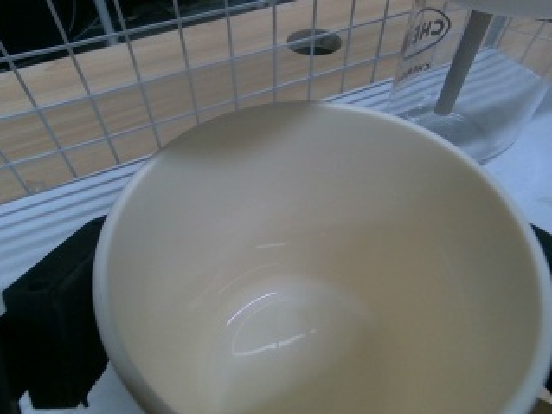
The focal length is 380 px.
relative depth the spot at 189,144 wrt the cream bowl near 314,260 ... -3.6 centimetres
